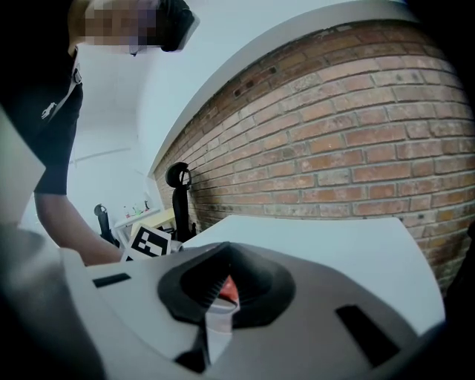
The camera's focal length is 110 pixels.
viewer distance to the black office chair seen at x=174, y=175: 66.6 centimeters
